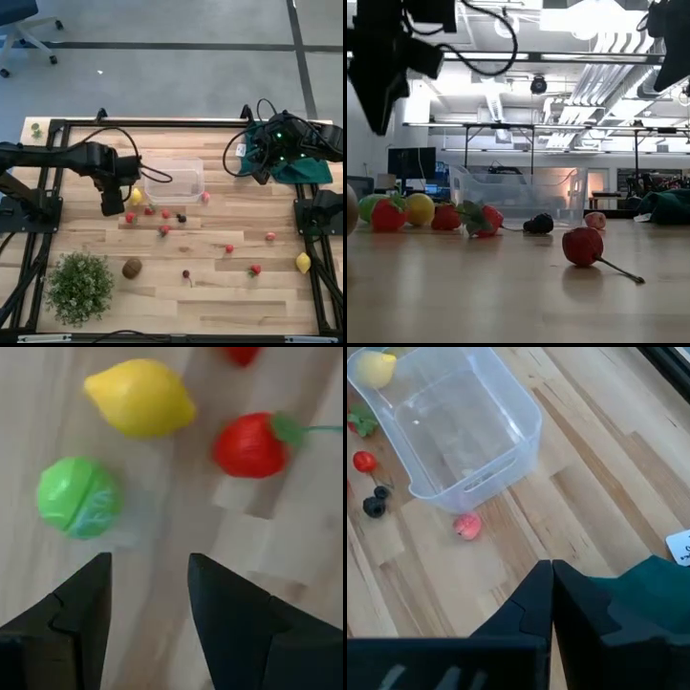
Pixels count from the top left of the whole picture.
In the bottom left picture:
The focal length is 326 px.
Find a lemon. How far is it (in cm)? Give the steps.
Position in the image: (140, 398)
Edges: (104, 417), (181, 379)
Size in pixels = √((181 - 104)² + (417 - 379)²) = 86 px
Real size ≈ 4.6 cm
Depth = focal length · real size / size in pixels = 326 · 4.6 / 86 = 17.4 cm
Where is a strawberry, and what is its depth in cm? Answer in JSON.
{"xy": [251, 444], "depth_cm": 17.9}
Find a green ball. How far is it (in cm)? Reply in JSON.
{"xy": [78, 496], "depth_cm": 18.4}
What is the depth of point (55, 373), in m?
0.204
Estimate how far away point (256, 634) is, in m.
0.065
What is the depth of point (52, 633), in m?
0.058
